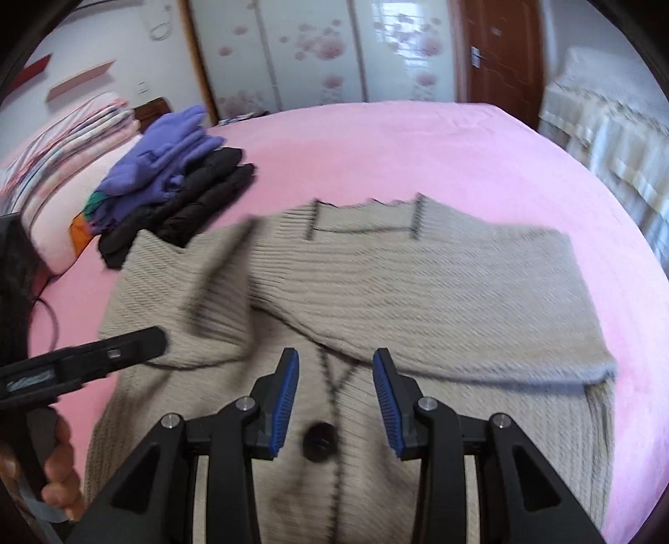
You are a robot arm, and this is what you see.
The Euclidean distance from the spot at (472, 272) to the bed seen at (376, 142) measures 47.2 centimeters.
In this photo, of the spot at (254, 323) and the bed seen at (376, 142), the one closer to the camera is the spot at (254, 323).
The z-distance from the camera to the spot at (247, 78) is 151.2 centimeters.
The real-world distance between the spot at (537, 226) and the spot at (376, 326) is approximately 28.7 centimeters.
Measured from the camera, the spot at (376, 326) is 21.9 centimeters away.
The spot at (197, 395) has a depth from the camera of 19.4 centimeters.
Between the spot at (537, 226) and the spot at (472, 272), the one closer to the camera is the spot at (472, 272).
